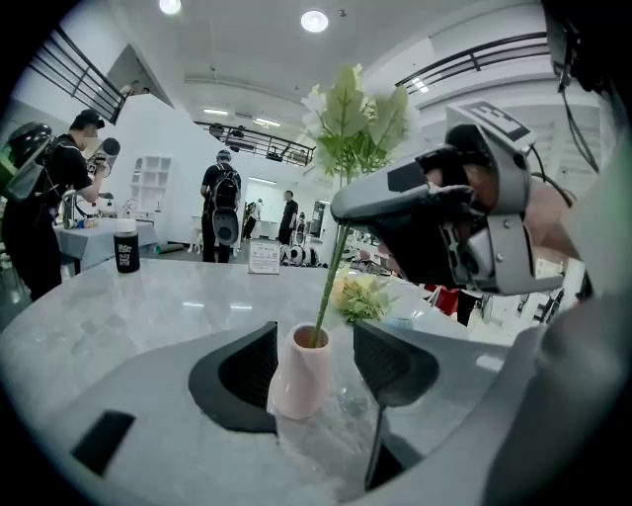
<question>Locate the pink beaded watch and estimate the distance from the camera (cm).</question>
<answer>This photo doesn't show any pink beaded watch.</answer>
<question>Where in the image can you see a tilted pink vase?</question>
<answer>[299, 380]</answer>
